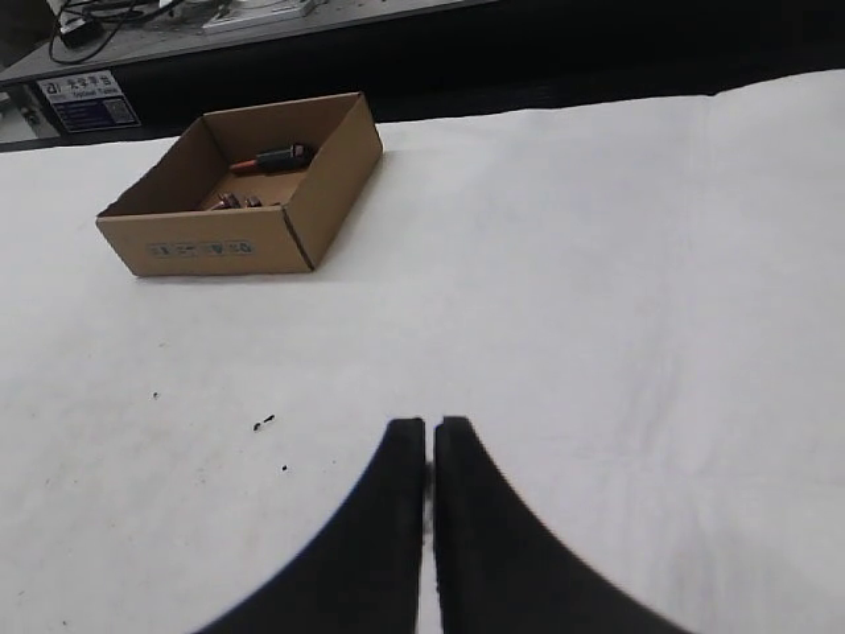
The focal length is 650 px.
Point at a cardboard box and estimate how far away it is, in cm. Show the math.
Pixel: (153, 225)
Edge pixels: (100, 213), (367, 177)
Span in the image = √((367 − 100)² + (213 − 177)²) = 269 px
Real span ≈ 18.5 cm
Distance = focal length × real span ÷ span in the image = 650 × 18.5 ÷ 269 = 44.7 cm
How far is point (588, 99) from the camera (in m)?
0.518
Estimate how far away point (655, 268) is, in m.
0.344
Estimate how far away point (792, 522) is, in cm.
23.2
